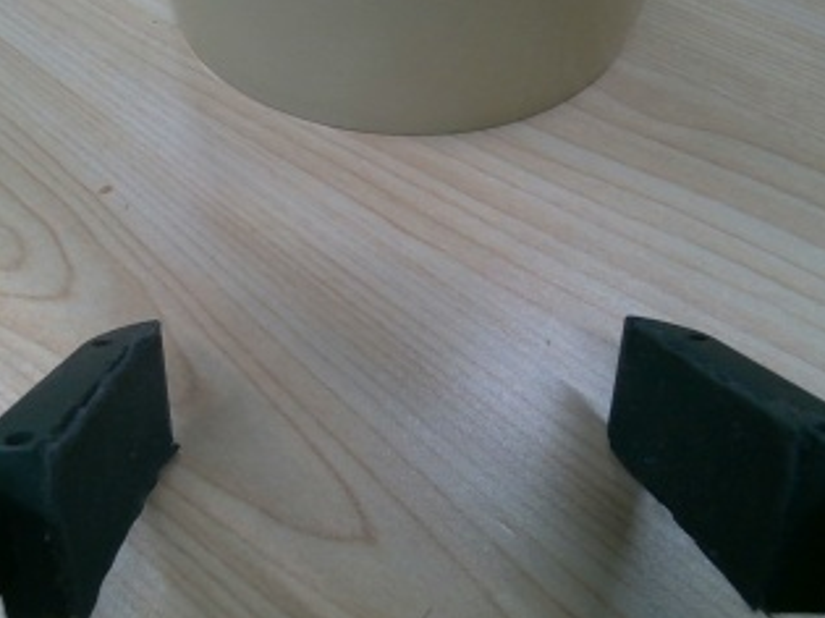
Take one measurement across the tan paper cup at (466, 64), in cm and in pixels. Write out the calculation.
Physical size ≈ 10.1 cm
Edges: (208, 64), (608, 64)
Size in the image = 608 - 208 = 400 px
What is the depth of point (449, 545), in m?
0.093
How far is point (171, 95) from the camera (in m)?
0.144
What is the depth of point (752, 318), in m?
0.113
